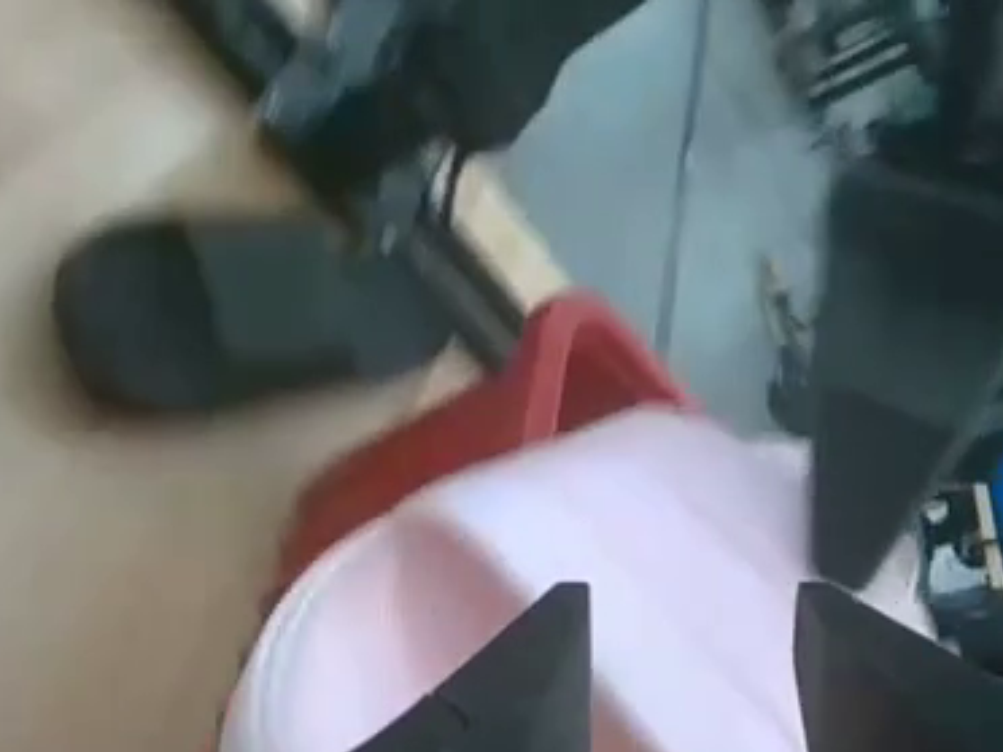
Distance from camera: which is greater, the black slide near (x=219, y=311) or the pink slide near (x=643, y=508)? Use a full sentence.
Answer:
Of the black slide near (x=219, y=311) and the pink slide near (x=643, y=508), the one with the larger depth is the black slide.
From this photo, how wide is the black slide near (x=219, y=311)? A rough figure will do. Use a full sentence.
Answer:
The estimated width of the black slide near (x=219, y=311) is 9 cm.
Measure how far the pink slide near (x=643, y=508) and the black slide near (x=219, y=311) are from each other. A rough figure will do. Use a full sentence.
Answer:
The Euclidean distance from the pink slide near (x=643, y=508) to the black slide near (x=219, y=311) measures 32 cm.
